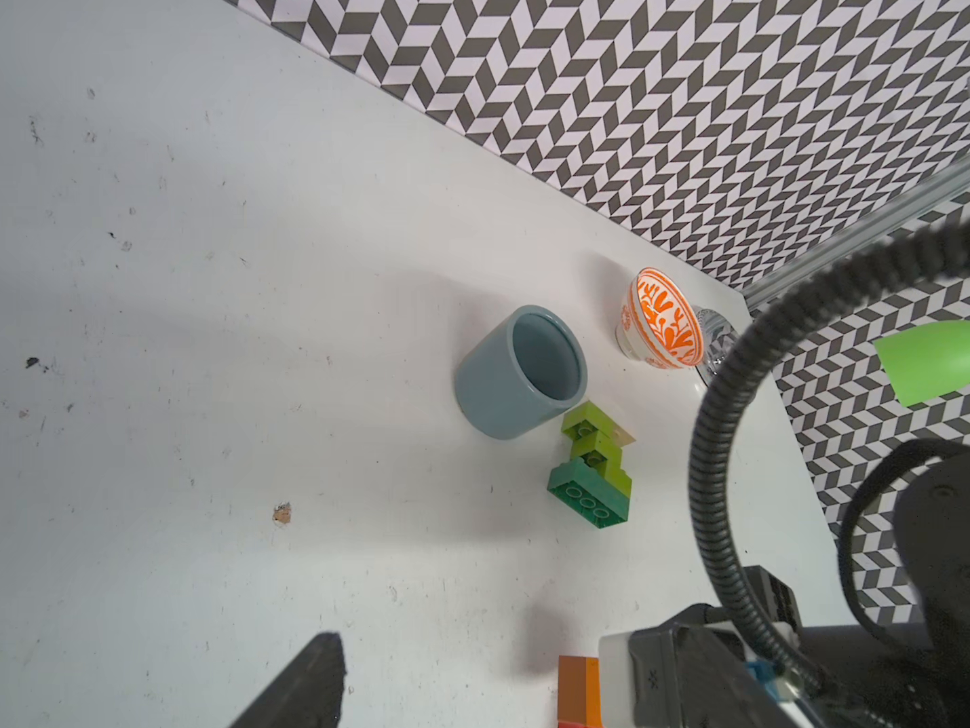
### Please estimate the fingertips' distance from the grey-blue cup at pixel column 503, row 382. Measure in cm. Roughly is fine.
Roughly 22 cm.

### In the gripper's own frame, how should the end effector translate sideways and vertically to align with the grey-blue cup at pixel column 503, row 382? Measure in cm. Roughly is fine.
1 cm right / 5 cm down.

